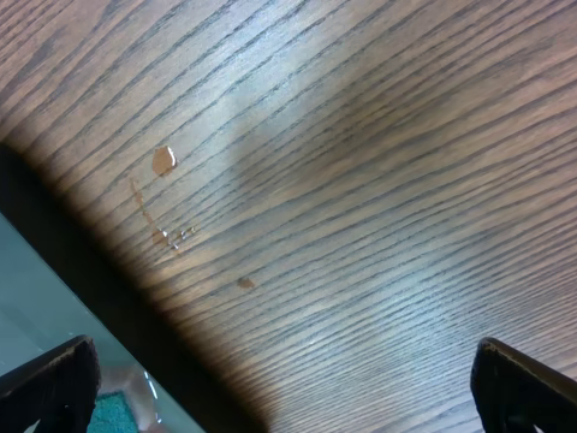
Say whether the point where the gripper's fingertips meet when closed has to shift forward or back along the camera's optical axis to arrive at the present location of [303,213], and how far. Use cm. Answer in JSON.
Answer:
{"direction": "forward", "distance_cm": 10.6}

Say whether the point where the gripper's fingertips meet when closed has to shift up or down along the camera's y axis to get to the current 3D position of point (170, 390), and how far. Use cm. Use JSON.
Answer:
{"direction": "down", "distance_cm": 5.5}

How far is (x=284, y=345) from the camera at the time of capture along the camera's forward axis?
0.23 metres

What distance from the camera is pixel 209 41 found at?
0.18 meters

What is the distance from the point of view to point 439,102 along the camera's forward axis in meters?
0.18

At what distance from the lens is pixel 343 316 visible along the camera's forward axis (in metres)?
0.22

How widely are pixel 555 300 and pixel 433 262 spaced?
7.0 cm

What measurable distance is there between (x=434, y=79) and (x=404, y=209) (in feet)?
0.20

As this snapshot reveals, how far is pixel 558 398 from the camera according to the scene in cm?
6.7

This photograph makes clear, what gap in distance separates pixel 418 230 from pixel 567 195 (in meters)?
0.07

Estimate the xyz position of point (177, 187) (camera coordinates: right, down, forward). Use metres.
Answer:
(-0.057, -0.015, 0.201)

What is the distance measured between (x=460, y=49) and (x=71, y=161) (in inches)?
7.71

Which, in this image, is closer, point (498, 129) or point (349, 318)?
point (498, 129)

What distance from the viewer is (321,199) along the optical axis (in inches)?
7.79

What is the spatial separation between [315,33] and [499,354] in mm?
146

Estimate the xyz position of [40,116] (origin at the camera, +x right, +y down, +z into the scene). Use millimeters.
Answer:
(-125, -50, 193)

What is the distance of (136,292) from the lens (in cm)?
22.4

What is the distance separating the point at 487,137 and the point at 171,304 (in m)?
0.19

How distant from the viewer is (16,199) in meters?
0.18

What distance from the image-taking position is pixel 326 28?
171 mm

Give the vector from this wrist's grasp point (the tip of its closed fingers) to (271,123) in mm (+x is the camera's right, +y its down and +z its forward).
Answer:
(-7, -79, 92)

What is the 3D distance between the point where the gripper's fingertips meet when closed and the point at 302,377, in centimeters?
15.6

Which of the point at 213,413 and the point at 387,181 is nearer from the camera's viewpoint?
the point at 387,181

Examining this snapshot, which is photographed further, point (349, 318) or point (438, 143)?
point (349, 318)

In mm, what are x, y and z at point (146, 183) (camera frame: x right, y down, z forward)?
(-74, -17, 201)

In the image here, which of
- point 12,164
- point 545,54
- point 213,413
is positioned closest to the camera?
point 545,54

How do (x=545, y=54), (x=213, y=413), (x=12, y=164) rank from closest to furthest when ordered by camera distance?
(x=545, y=54), (x=12, y=164), (x=213, y=413)
